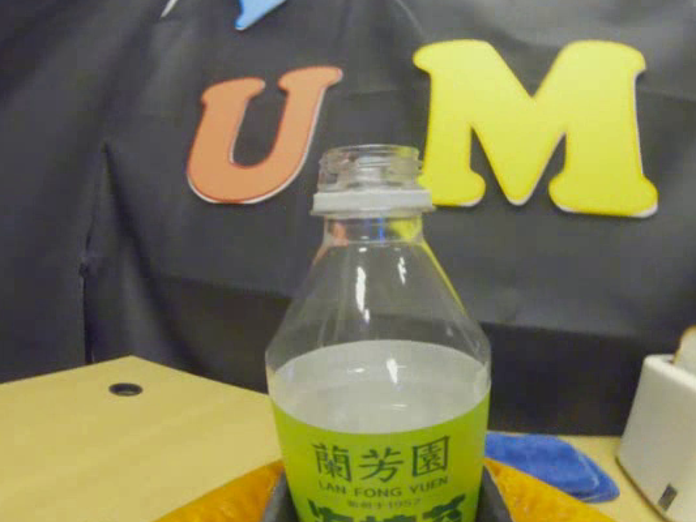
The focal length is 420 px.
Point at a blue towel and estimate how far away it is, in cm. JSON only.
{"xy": [532, 452], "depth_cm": 45.0}
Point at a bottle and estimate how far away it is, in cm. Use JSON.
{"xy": [375, 360], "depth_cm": 9.8}
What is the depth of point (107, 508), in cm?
26.3
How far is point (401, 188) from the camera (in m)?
0.11
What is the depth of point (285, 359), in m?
0.10
